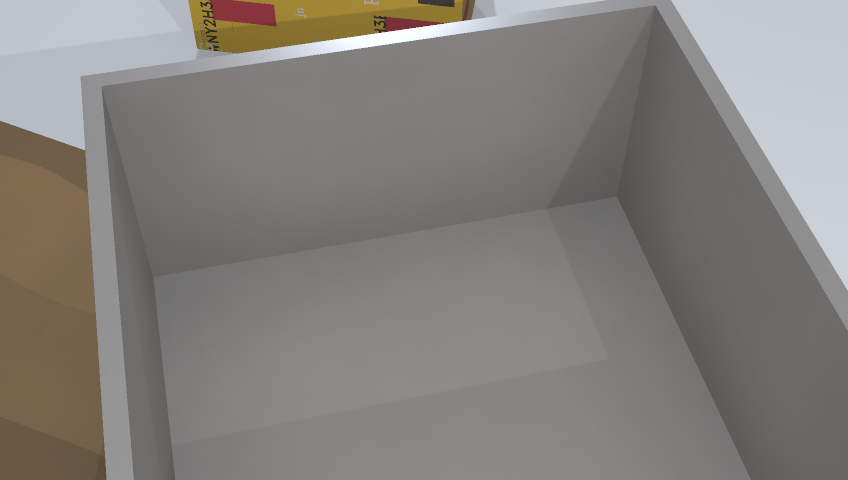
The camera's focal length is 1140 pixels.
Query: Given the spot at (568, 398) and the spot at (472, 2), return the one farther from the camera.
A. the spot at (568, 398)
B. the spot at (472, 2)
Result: B.
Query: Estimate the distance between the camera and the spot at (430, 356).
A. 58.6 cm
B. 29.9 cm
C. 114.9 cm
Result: B.
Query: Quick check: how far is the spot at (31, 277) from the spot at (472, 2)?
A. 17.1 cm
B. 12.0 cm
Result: A.
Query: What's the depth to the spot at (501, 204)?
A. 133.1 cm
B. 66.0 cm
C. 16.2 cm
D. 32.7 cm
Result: D.
